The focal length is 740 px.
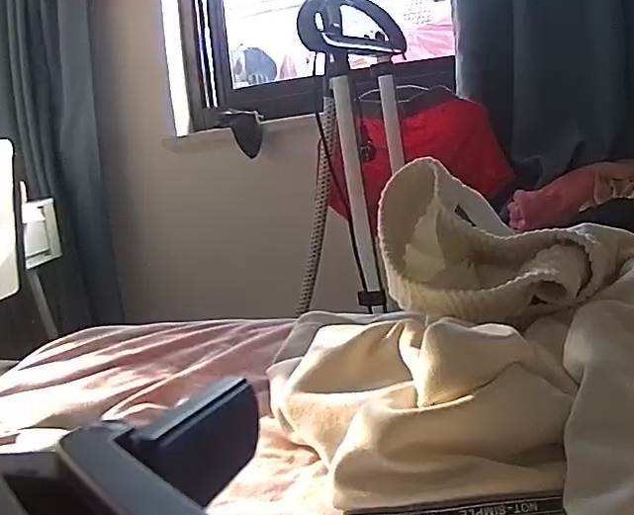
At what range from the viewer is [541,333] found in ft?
1.45

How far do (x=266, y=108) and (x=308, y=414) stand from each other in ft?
5.17

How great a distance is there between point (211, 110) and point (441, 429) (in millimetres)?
1759

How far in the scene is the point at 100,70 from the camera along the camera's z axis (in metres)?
2.01

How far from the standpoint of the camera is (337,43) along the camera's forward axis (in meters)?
1.19

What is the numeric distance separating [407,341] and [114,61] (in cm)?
175.1

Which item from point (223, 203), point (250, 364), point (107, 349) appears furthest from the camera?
point (223, 203)

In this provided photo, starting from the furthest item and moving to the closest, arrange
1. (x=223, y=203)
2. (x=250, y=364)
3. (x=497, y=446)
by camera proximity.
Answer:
(x=223, y=203) > (x=250, y=364) > (x=497, y=446)

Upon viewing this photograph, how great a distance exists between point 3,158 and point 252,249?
0.70 metres

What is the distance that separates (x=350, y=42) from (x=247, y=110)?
2.322 feet

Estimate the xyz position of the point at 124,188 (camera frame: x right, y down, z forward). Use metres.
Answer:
(-0.555, -0.187, 2.045)

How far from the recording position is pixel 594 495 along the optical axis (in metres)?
0.32

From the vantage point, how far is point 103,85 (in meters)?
2.01

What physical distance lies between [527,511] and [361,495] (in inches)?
3.38

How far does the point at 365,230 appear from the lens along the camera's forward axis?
4.208 feet

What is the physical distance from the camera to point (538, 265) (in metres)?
0.47

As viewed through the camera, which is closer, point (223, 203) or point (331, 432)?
point (331, 432)

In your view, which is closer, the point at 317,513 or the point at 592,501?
the point at 592,501

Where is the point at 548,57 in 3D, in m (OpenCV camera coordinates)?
(0.509, -0.450, 1.548)

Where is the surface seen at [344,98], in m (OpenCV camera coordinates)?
(0.043, -0.270, 1.239)

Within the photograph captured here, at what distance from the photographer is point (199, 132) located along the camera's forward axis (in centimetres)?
194.1

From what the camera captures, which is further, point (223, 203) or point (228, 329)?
point (223, 203)

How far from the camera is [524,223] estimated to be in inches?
56.99
